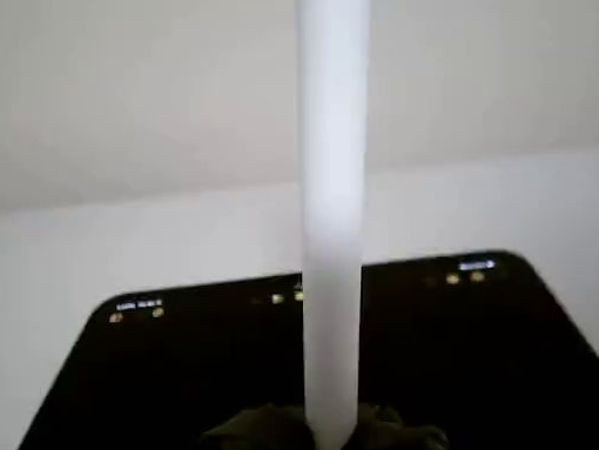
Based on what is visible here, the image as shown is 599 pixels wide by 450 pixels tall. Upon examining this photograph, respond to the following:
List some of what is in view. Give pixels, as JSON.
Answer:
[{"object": "pencil", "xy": [332, 180]}]

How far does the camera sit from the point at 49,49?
387mm

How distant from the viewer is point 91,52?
389 mm

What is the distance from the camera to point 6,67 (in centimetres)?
39.3

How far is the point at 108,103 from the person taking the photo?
411 mm

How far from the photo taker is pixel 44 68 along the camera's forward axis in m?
0.395

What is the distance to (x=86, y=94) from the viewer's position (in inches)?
16.00
